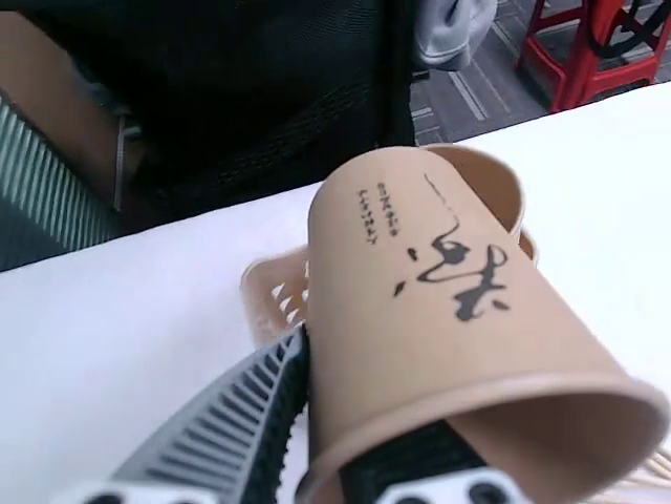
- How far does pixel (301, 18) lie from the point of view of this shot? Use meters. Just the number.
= 0.552
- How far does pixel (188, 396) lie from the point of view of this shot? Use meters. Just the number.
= 0.386
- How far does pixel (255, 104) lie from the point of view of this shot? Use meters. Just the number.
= 0.650
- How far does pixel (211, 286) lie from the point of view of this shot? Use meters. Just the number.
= 0.442
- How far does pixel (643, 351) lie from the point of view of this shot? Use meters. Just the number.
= 0.349
